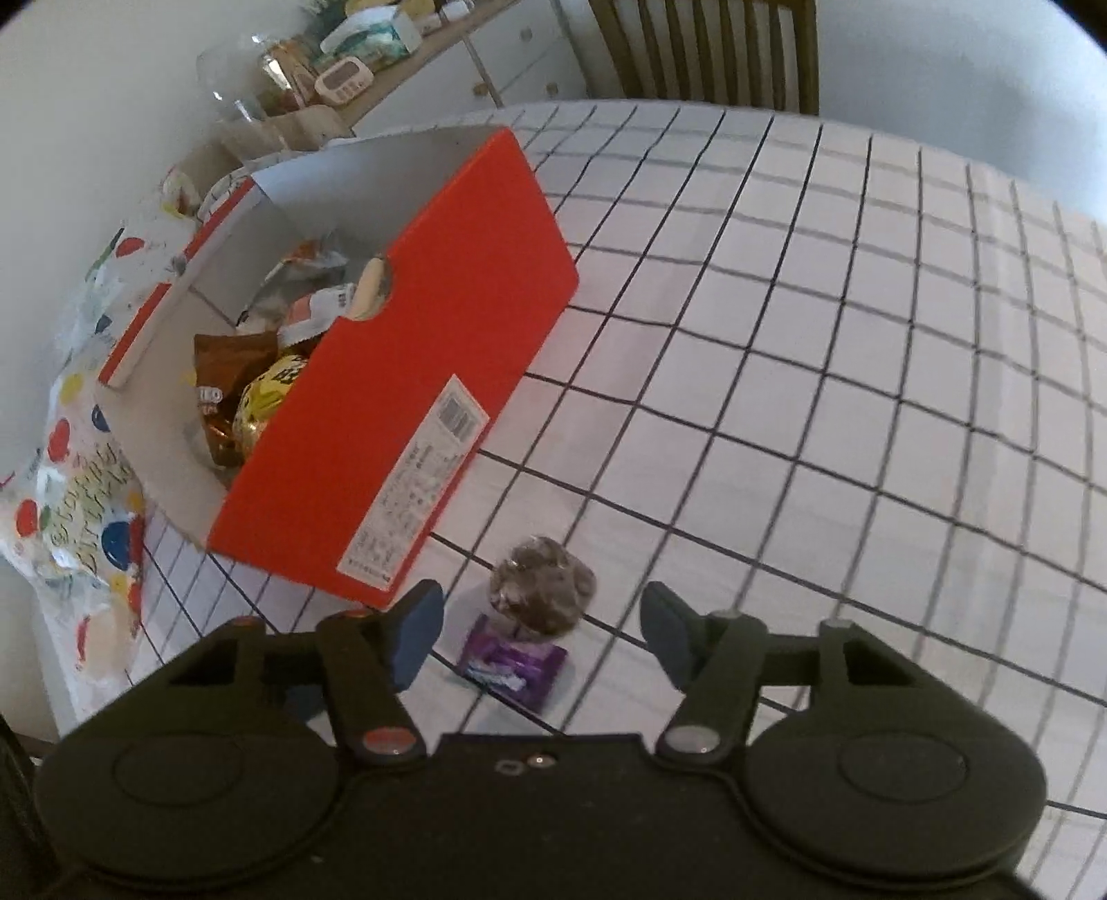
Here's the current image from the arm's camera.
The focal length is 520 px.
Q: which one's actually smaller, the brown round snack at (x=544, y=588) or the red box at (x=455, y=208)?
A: The brown round snack
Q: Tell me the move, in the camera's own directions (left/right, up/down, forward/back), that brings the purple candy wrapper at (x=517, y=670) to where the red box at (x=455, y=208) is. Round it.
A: Left 0.02 m, up 0.18 m, back 0.01 m
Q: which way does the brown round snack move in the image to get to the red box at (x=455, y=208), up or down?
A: Up
